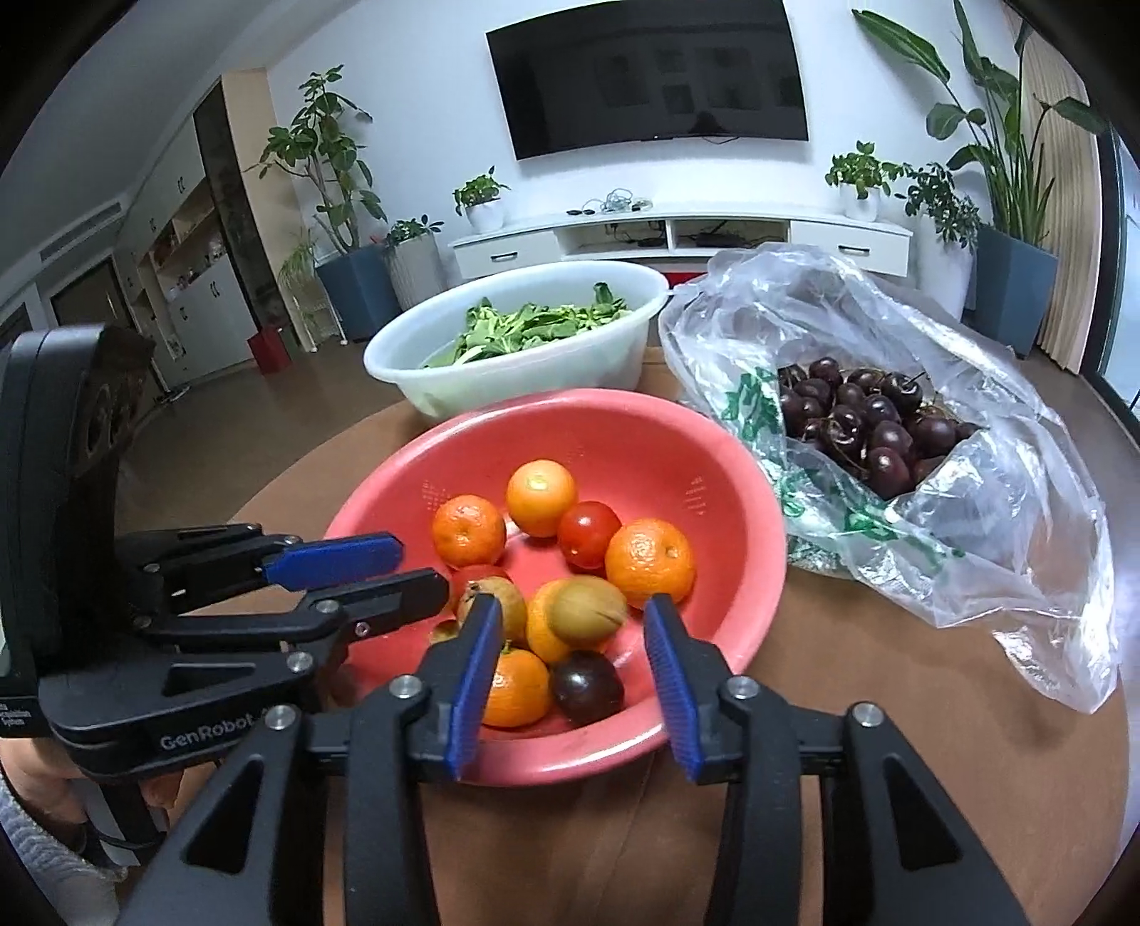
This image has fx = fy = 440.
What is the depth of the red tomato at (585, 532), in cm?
20.7
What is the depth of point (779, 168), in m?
1.365
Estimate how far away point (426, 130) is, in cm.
154.7
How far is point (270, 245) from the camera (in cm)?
195.9
